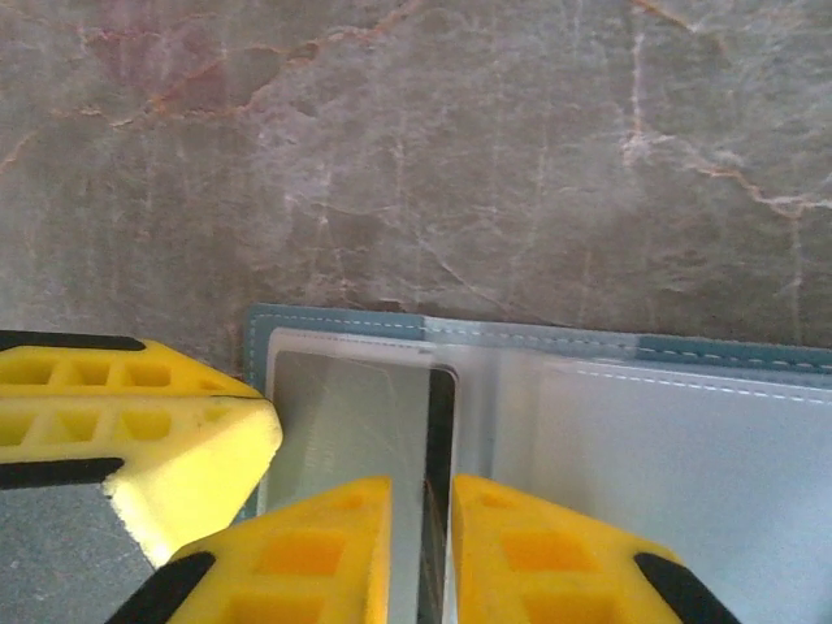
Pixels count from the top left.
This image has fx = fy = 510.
- forward reach from the jaw tips to the card at [441, 429]: 2 centimeters
- Euclidean distance to the wallet at [676, 429] from fingertips: 5 centimeters
